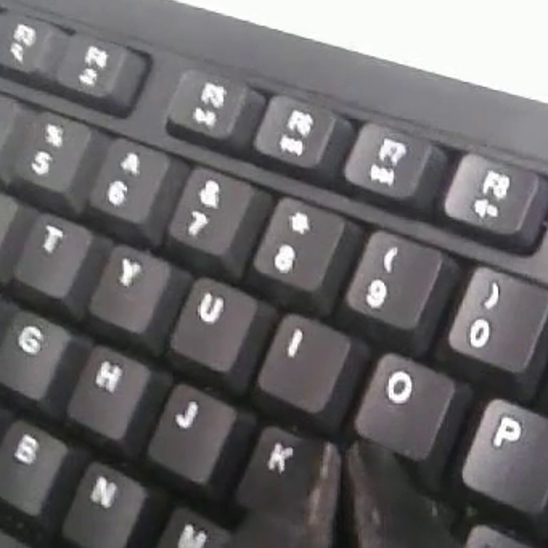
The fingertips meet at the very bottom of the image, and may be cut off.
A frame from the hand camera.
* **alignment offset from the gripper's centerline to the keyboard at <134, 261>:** left: 3.9 cm, up: 3.1 cm
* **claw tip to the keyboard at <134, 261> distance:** 6.7 cm
